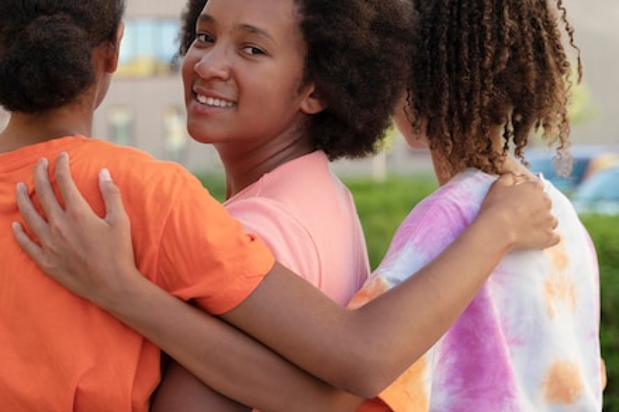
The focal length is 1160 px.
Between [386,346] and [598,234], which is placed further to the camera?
[598,234]

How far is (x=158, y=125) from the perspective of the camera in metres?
37.1

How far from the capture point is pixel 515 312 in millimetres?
2043

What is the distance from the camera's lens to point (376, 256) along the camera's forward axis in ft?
23.2

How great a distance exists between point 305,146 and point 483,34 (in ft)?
1.25

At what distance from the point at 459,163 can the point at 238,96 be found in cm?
45

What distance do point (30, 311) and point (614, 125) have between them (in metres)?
35.2

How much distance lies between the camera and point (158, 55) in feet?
121

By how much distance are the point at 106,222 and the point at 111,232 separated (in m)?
0.02

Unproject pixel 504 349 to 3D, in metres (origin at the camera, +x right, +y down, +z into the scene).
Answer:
(0.34, 0.25, 2.01)

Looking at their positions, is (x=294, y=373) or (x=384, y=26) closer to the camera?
(x=294, y=373)

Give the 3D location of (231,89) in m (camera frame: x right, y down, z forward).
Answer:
(-0.14, -0.20, 2.02)

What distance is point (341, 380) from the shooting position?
1.70 meters

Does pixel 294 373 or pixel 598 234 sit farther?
pixel 598 234

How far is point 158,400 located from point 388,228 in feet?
19.4

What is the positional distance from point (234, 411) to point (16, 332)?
34cm

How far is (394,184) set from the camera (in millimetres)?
14251

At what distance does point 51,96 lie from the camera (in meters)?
1.73

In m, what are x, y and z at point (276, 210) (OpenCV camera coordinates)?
(-0.05, 0.01, 1.88)

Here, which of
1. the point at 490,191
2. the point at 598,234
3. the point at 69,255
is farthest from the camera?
the point at 598,234

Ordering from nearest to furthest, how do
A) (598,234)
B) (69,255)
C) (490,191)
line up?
1. (69,255)
2. (490,191)
3. (598,234)

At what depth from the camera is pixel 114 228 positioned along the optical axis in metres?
1.67

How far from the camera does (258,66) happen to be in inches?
78.9
